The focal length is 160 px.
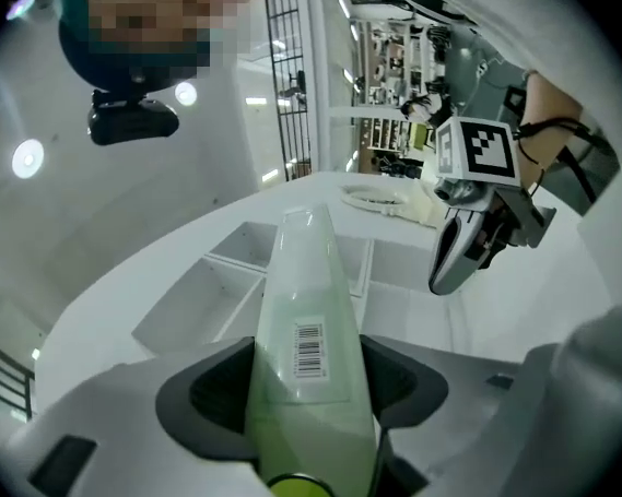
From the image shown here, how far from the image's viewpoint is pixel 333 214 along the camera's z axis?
1.303 metres

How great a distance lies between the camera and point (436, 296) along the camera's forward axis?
26.92 inches

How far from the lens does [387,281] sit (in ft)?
2.461

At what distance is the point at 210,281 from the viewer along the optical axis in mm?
649

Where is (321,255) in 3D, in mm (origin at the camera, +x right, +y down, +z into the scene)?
(9, 5, 134)

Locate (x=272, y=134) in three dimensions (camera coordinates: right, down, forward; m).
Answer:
(-1.096, -3.361, 4.279)

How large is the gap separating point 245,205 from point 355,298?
1.516 metres

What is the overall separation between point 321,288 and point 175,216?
4913 millimetres

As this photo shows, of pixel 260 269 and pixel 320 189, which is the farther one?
pixel 320 189

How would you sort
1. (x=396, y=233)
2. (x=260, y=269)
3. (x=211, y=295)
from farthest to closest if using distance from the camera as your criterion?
(x=396, y=233) → (x=211, y=295) → (x=260, y=269)

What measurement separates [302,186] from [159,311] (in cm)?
181.1

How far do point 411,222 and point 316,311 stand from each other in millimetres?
1349

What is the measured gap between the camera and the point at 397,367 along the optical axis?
0.063 meters

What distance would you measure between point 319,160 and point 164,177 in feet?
12.534

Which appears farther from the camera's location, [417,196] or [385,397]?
[417,196]

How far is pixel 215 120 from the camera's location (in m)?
3.218

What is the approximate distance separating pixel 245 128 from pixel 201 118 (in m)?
1.152

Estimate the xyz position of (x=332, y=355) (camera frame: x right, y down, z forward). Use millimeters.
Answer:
(13, 62, 85)

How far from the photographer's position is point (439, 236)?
199 millimetres

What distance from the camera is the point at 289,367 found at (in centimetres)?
8.2

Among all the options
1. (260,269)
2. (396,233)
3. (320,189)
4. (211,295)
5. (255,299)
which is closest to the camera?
(255,299)

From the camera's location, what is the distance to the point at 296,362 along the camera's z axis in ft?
0.277

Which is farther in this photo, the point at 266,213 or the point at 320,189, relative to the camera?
the point at 320,189
